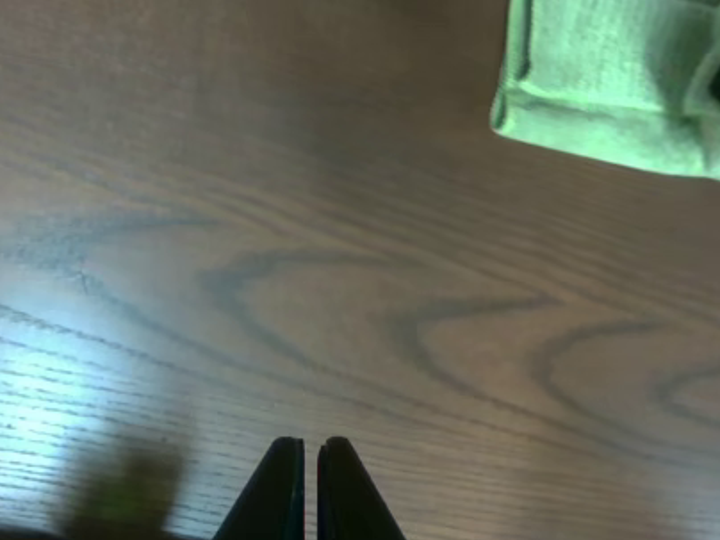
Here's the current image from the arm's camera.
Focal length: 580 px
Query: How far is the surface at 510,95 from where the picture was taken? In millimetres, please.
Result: The surface at 510,95 sits about 357 millimetres away.
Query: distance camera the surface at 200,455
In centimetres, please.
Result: 32.8 centimetres.
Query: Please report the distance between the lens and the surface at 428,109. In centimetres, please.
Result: Depth: 34.5 centimetres.
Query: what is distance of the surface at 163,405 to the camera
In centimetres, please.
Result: Approximately 31.9 centimetres.
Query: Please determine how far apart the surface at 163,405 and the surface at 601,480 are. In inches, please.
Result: 11.6 inches or so.
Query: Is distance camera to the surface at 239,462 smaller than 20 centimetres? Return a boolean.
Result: false
